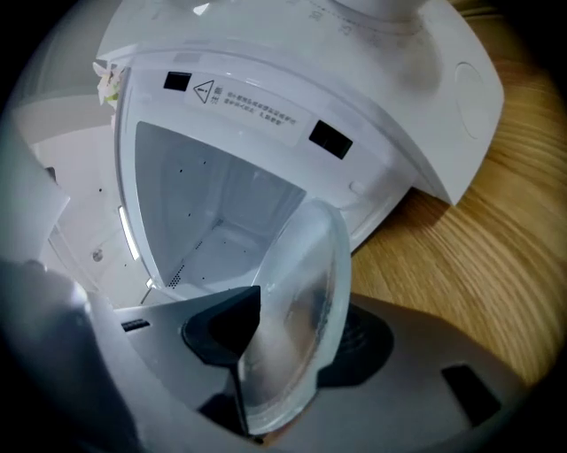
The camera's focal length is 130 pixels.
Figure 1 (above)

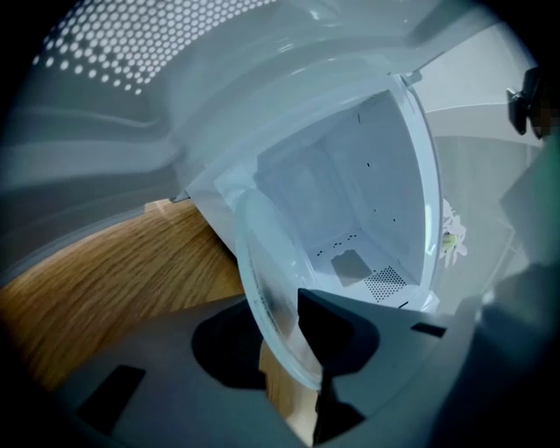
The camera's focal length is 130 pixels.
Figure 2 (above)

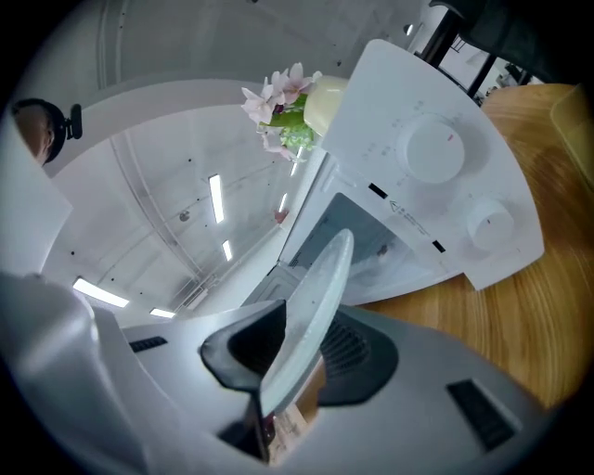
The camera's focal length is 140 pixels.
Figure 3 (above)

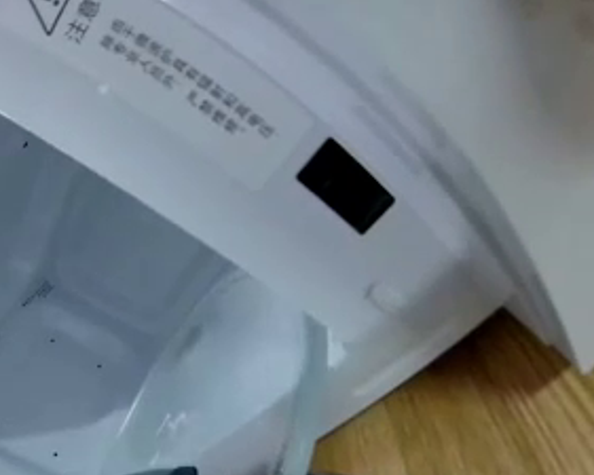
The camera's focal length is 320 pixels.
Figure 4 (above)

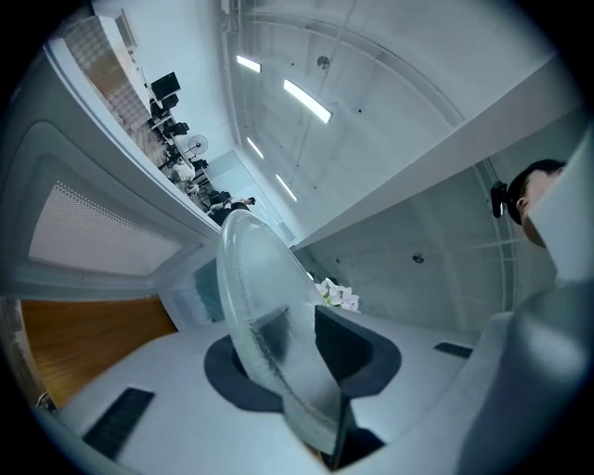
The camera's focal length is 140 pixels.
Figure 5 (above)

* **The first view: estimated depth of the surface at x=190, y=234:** 259 mm
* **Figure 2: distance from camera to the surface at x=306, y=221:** 373 mm
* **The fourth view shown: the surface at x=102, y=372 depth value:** 299 mm
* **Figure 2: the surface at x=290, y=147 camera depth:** 266 mm
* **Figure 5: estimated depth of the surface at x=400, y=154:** 1578 mm
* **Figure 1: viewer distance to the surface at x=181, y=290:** 206 mm
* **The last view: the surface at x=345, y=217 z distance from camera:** 1796 mm
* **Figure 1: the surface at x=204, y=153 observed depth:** 198 mm
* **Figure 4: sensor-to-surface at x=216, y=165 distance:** 70 mm
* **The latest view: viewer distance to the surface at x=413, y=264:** 2102 mm
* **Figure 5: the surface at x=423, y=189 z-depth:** 772 mm
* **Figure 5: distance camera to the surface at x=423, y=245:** 1777 mm
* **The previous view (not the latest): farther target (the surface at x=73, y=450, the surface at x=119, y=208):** the surface at x=119, y=208
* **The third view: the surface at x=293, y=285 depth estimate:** 365 mm
